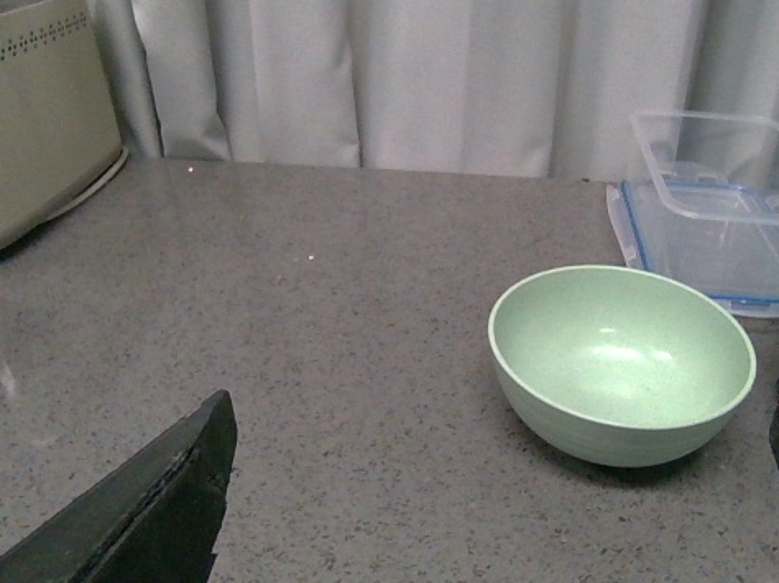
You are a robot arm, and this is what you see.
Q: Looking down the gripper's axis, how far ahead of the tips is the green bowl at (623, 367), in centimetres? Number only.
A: 24
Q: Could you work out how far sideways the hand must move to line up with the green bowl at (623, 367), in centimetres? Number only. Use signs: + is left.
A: -10
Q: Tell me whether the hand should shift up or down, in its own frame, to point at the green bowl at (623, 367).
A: down
